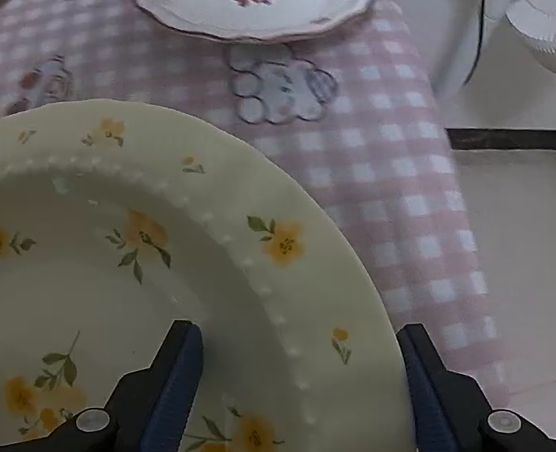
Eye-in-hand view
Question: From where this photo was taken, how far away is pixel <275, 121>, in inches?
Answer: Depth: 10.1 in.

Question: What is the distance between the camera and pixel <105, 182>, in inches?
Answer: About 5.0 in.

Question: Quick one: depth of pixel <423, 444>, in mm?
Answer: I'd estimate 87 mm.

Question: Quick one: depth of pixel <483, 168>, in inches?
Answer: It's roughly 44.1 in from the lens.

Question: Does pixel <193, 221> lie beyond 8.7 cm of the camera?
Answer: yes

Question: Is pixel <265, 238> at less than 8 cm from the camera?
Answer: no

